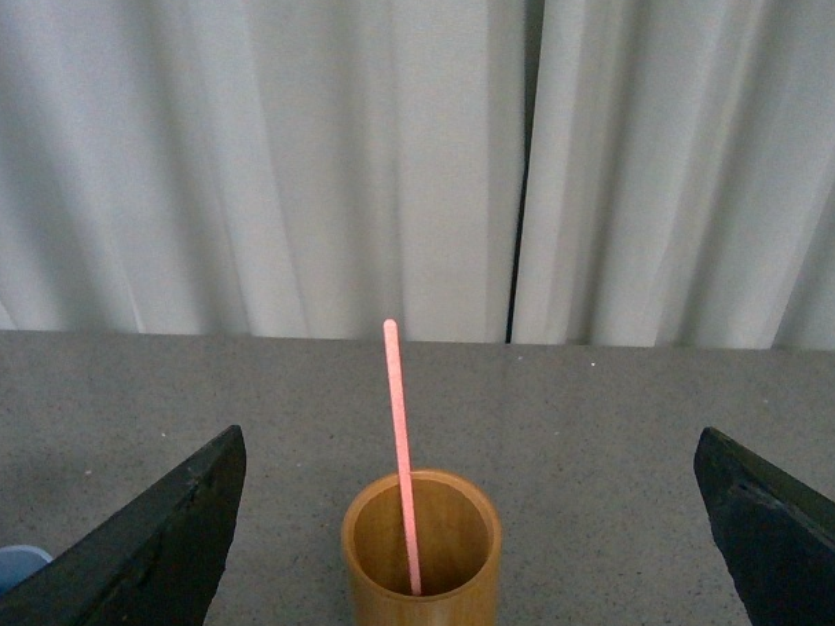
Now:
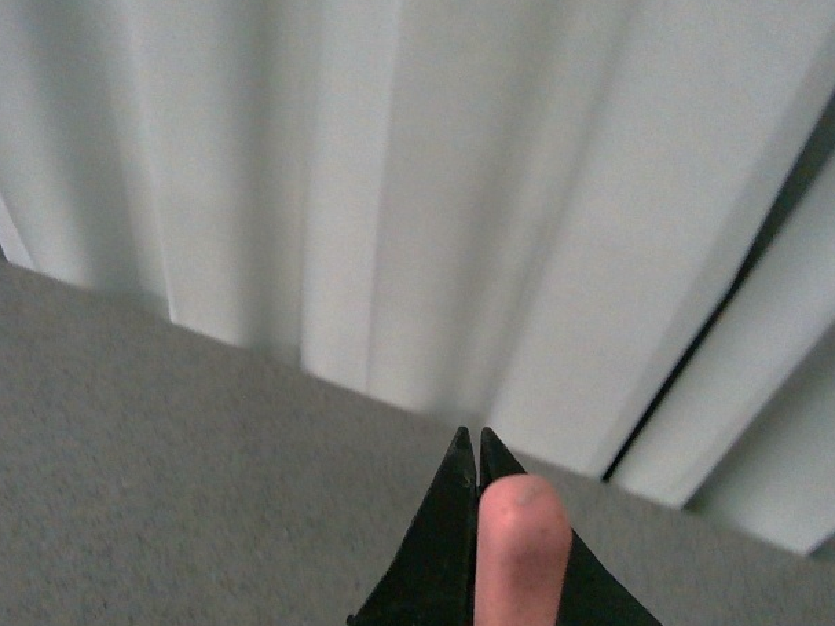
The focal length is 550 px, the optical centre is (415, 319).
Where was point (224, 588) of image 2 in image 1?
hidden
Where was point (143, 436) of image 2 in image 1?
[142, 400]
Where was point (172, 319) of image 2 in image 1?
[141, 331]
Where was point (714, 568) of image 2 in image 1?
[590, 368]
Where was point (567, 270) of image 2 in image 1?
[413, 180]
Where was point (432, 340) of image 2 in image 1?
[343, 271]
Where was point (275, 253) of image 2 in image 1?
[211, 249]
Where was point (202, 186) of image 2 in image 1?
[143, 203]
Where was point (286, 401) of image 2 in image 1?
[248, 354]
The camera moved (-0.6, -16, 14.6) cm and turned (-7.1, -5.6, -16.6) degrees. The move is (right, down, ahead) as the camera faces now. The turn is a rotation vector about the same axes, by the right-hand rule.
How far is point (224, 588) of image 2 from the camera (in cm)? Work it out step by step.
Same point in image 1: hidden, so can't triangulate
Depth by eye ≈ 36.8 cm
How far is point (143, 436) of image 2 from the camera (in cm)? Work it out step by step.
Same point in image 1: (142, 400)
Lens distortion: small
Corrected for the turn = (142, 400) rotated by (7.1, 5.6, 16.6) degrees = (204, 260)
Parallax in y = 260 - 436 = -176 px
Pixels from centre = 260 - 319 = -59 px
Depth = (focal length × move down - pixels from centre × move ahead) / parallax = (550 × (-16) - (-59) × 14.6) / (-176) = (-8800 - (-861.4)) / (-176) = -7938.6 / (-176) = 45.1 cm
